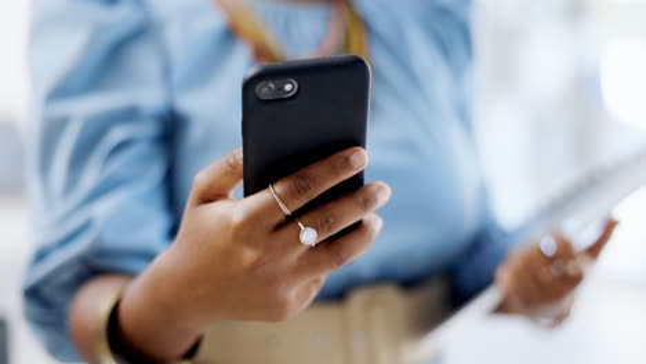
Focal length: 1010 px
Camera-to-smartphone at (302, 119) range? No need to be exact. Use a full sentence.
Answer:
The smartphone at (302, 119) sits 57cm from the camera.
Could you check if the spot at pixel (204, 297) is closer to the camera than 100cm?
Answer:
Yes
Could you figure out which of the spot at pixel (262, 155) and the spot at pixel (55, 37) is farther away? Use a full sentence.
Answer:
Of the pair the spot at pixel (262, 155) and the spot at pixel (55, 37), the one farther out is the spot at pixel (55, 37).
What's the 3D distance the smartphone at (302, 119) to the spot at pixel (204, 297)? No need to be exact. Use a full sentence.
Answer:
Going straight from the smartphone at (302, 119) to the spot at pixel (204, 297) covers 13cm.
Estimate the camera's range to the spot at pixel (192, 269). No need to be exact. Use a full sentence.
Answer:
In camera coordinates, the spot at pixel (192, 269) has a depth of 61cm.
